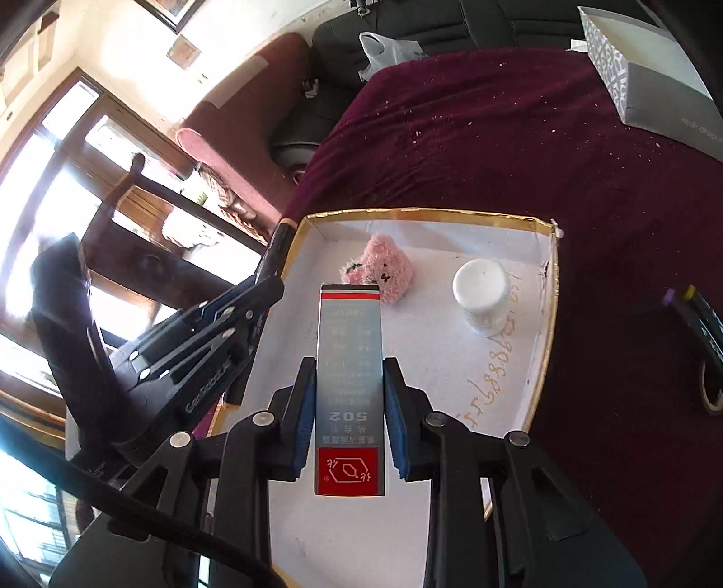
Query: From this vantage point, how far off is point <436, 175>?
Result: 25.4 cm
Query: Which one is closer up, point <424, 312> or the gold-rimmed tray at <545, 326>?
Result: The gold-rimmed tray at <545, 326>
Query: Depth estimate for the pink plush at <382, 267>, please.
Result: 20.5 cm
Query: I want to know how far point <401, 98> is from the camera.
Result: 34.0 cm
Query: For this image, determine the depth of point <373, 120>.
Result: 34.3 cm
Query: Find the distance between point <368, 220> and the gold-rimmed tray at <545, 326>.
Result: 16.3 cm
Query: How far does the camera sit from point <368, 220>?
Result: 23.2 cm
